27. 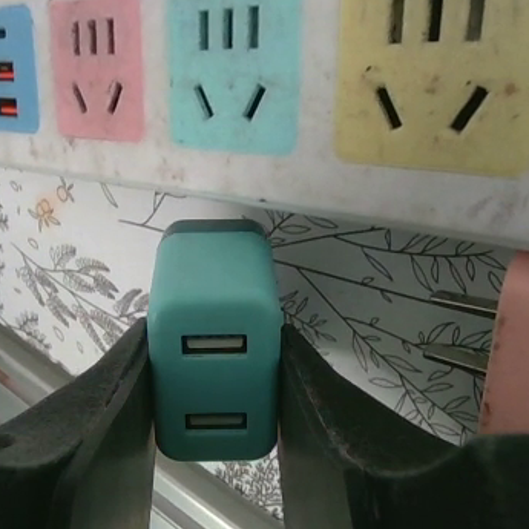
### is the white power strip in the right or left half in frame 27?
right

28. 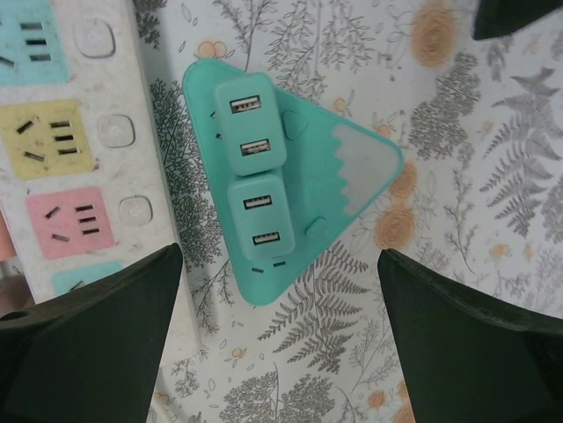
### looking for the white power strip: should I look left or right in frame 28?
left

